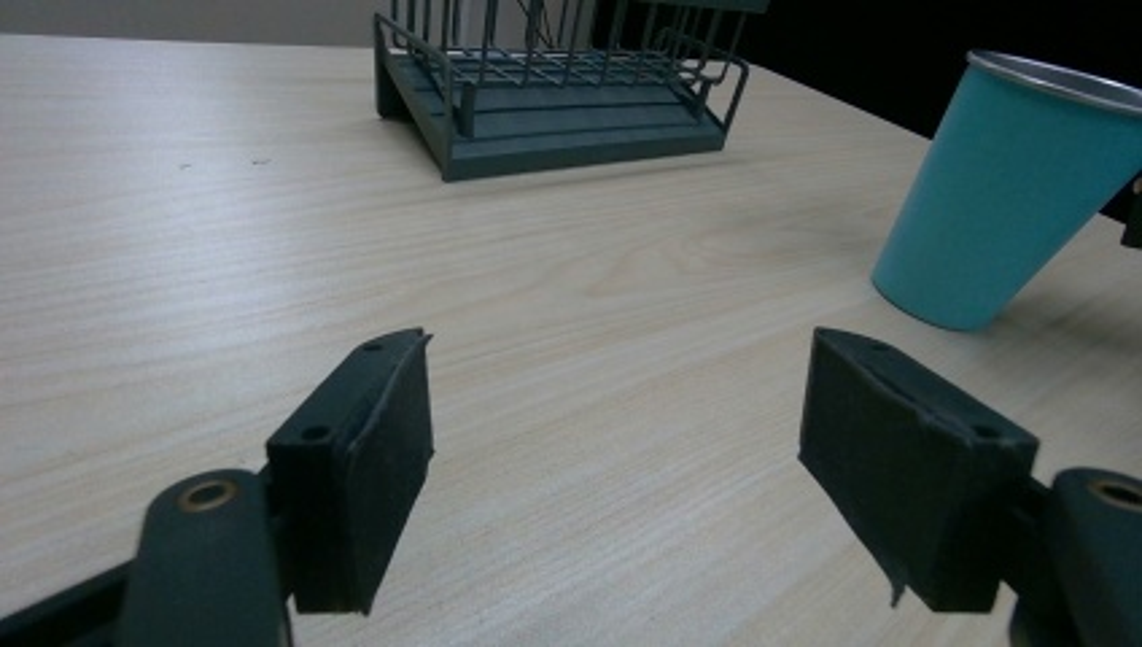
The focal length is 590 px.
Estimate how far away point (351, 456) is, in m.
0.066
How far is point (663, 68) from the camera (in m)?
0.433
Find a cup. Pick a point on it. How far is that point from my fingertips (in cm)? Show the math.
Where the fingertips would meet: pixel (621, 362), depth: about 11.4 cm
Cup: pixel (1005, 190), depth: about 24.6 cm
Forward = object depth - fingertip depth = 24.6 - 11.4 = 13.2 cm
Right of the fingertips: about 17.5 cm
Down from the fingertips: about -6.4 cm
Total distance = sqrt(forward^2 + right^2 + down^2) = sqrt(13.2^2 + 17.5^2 + (-6.4)^2) = 22.8 cm
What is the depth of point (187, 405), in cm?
16.9
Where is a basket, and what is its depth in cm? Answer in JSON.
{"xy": [566, 82], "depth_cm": 38.3}
